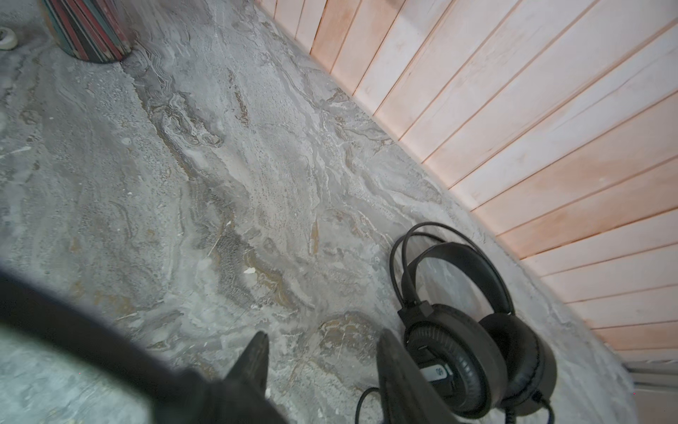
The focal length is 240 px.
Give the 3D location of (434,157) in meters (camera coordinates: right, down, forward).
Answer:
(0.237, -0.099, 0.501)

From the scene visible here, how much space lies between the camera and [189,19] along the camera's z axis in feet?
1.412

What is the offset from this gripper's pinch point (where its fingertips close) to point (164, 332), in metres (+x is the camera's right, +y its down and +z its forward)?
(-0.151, 0.063, 0.135)

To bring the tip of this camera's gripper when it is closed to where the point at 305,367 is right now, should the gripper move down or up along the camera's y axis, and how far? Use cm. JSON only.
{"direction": "down", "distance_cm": 11.3}

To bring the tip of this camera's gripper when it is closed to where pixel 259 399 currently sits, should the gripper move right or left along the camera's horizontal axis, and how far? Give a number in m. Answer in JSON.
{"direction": "left", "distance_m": 0.018}

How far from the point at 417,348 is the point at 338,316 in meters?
0.095

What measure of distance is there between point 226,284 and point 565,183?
542 millimetres

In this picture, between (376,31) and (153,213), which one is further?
(376,31)

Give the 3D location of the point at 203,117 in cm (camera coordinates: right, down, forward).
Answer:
(-17.4, -12.5, 35.1)

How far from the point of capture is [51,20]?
0.944 ft

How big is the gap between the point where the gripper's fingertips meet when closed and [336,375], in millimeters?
214

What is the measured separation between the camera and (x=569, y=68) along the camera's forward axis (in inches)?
12.95

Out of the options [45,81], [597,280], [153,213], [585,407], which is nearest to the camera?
[153,213]

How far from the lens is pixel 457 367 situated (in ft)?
0.765

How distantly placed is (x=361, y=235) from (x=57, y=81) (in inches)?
17.26

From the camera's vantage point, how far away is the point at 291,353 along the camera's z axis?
26.0 cm

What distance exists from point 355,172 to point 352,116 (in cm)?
13.0

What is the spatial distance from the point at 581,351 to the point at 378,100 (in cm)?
57.5

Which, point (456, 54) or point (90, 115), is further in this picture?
point (456, 54)

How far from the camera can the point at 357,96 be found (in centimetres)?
53.4

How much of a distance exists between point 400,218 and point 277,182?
0.697 ft

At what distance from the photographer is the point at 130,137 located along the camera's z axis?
0.299 m

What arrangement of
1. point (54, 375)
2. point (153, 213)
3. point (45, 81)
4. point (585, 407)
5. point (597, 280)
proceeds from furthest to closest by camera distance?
1. point (597, 280)
2. point (585, 407)
3. point (45, 81)
4. point (153, 213)
5. point (54, 375)

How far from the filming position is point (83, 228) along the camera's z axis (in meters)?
0.242

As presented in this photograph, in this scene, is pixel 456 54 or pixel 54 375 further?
pixel 456 54

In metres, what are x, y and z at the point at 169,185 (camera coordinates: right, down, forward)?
(-0.187, -0.025, 0.291)

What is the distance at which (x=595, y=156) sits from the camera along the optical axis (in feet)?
1.173
